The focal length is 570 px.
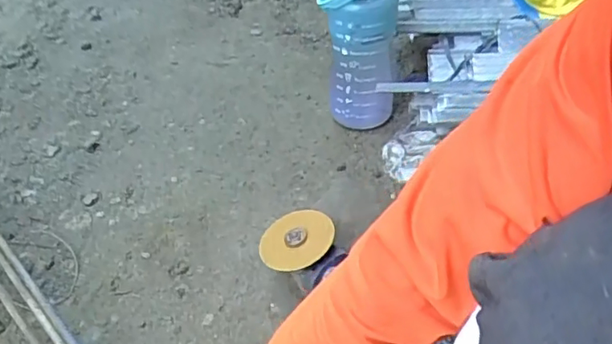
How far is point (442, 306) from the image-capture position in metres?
0.31

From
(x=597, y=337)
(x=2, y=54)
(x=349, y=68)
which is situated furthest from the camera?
(x=2, y=54)

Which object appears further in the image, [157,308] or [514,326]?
[157,308]

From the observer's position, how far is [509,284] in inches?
7.96

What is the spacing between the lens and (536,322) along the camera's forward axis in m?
0.19

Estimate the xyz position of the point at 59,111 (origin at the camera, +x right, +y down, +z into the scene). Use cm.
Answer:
(-49.3, -12.1, 114.1)

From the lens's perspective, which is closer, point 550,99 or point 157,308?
point 550,99

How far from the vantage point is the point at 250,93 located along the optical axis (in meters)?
1.13

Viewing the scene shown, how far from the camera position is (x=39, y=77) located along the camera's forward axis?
1.24 m

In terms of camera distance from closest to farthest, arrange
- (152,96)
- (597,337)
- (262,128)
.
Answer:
(597,337) → (262,128) → (152,96)

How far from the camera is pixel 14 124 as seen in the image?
1.11 meters

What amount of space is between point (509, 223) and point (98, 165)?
870 millimetres

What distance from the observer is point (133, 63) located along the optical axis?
1.28 meters

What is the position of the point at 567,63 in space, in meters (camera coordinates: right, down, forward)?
(0.112, -0.046, 0.243)

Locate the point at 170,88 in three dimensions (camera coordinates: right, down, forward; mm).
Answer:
(-283, -175, 1190)

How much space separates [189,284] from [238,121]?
36.2 cm

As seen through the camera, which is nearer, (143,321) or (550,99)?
(550,99)

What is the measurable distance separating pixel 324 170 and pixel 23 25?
925 mm

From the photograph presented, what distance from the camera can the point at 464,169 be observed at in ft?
0.94

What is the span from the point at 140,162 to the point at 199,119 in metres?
0.15

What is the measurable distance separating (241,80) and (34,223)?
1.562 feet

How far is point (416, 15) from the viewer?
3.282ft

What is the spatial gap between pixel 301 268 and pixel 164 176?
15.25 inches
